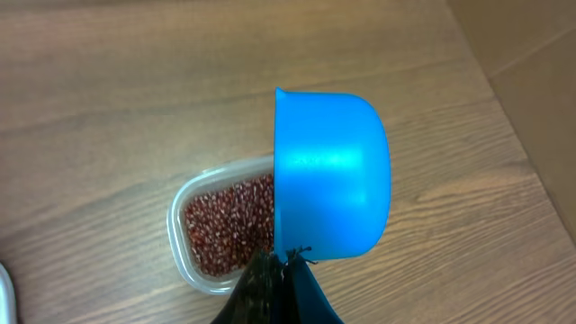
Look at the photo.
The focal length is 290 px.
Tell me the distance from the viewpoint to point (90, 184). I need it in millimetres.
322 millimetres

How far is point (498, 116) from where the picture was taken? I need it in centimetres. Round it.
51 centimetres

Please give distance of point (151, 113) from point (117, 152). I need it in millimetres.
62 millimetres

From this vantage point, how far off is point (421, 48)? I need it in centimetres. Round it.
51 centimetres

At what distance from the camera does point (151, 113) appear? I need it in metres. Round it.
0.36 metres

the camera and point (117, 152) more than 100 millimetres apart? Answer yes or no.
yes

